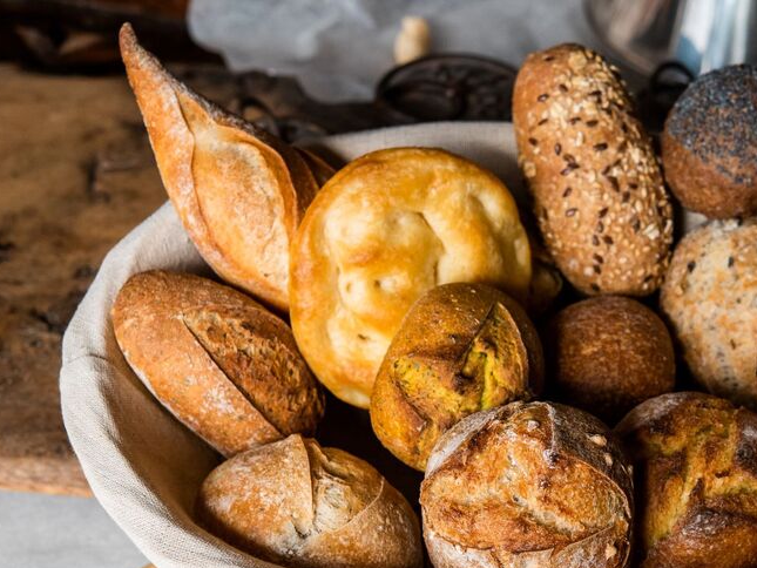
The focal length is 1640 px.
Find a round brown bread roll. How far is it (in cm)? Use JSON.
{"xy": [396, 255], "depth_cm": 70.6}
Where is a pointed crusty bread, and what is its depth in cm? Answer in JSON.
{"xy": [224, 177], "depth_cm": 73.4}
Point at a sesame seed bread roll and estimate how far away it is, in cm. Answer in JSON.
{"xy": [590, 170], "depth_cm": 76.0}
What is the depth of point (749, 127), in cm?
75.6
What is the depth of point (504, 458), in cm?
63.2
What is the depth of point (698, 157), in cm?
75.9
